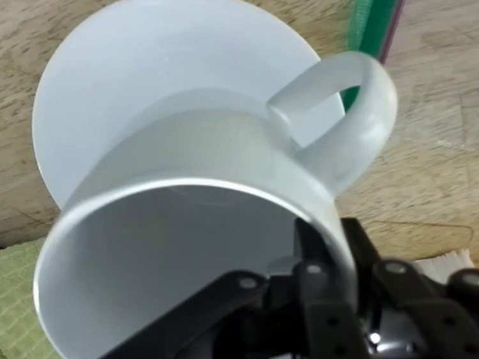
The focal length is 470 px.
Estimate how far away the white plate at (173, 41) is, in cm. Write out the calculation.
Actual size ~ 13.8 cm
Edge pixels: (32, 133), (268, 13)
Size in the image = sqrt((268 - 32)**2 + (133 - 13)**2) = 265 px
Depth = focal length * actual size / size in the image = 470 * 13.8 / 265 = 24.5 cm
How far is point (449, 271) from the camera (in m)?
0.298
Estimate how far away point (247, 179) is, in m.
0.123
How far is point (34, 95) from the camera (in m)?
0.241
